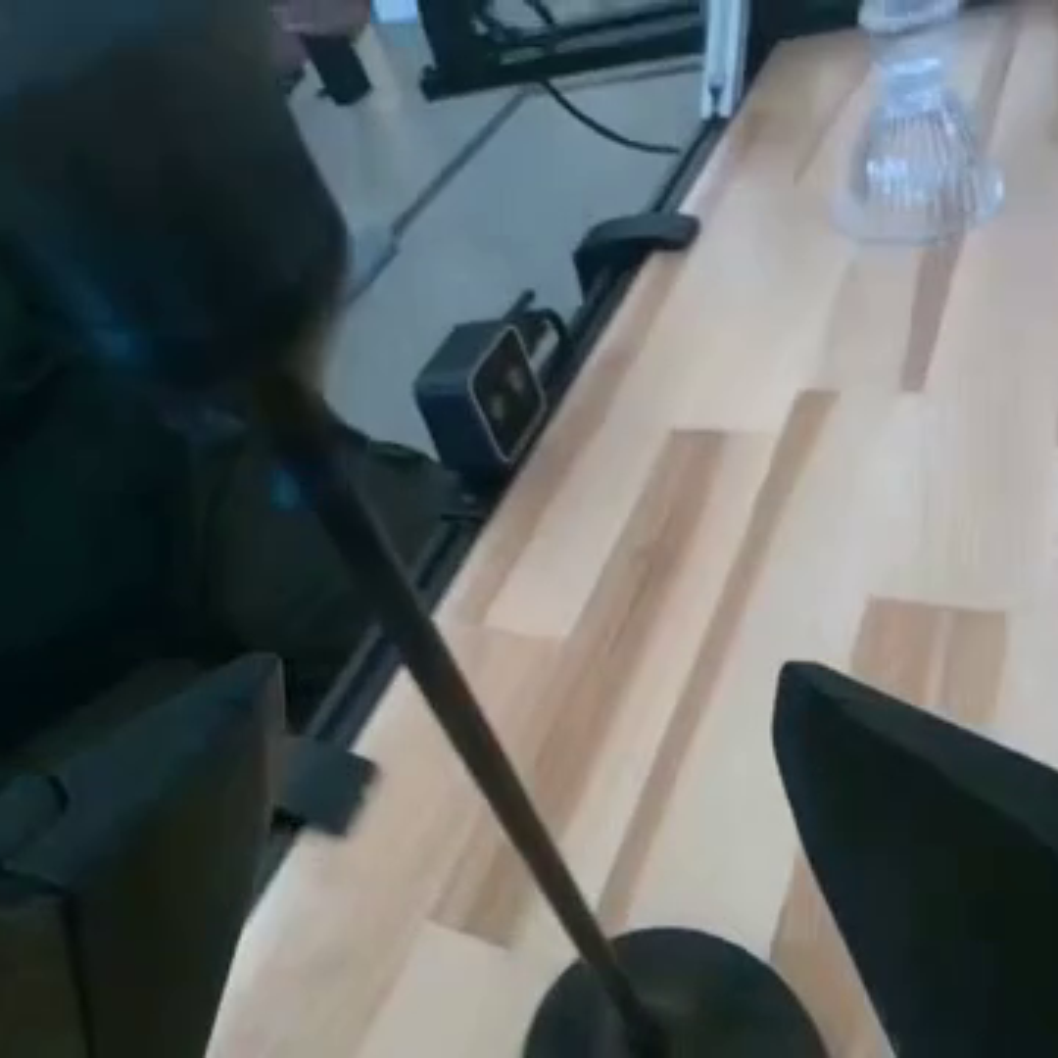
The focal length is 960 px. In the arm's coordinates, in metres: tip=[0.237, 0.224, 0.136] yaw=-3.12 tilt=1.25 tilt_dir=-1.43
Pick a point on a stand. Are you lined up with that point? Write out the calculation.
Stand: pixel (671, 994)
Where the gripper would land if lowered straight down: (535, 699)
Offset right in the picture ≈ -0.005 m (measured parallel to the ground, though from here the point appears right of the landing spot)
Offset up in the picture ≈ 0.026 m (measured parallel to the ground, though from here the point appears below the landing spot)
Picture right, in the arm's axes = (cos(yaw), sin(yaw)) = (cos(-3.12), sin(-3.12)) = (-1.000, -0.022)
Picture up, in the arm's axes = (-sin(yaw), cos(yaw)) = (0.022, -1.000)
Move = offset right × picture right + offset up × picture up = -0.005 × (-1.000, -0.022) + 0.026 × (0.022, -1.000) = (0.006, -0.026) m
Target = tip + move = (0.237, 0.224) + (0.006, -0.026) = (0.243, 0.198) m
Distance to move = √(0.006² + (-0.026)²) = 0.027 m
Lined up (within 0.02 m)? 0.027 ≥ 0.02, so no
